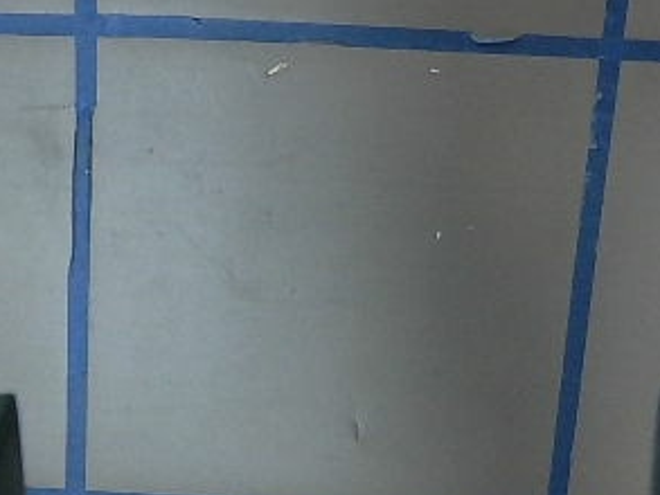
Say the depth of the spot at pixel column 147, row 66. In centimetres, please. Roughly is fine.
I'd estimate 47 centimetres.
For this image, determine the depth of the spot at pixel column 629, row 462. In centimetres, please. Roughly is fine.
The spot at pixel column 629, row 462 sits about 54 centimetres away.
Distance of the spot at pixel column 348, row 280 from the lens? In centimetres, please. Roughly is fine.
About 51 centimetres.
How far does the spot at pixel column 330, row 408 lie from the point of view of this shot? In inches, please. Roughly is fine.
Maybe 21 inches.
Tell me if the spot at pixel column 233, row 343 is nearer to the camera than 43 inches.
Yes.
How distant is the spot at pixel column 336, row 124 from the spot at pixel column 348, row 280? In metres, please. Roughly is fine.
I'd say 0.08 metres.
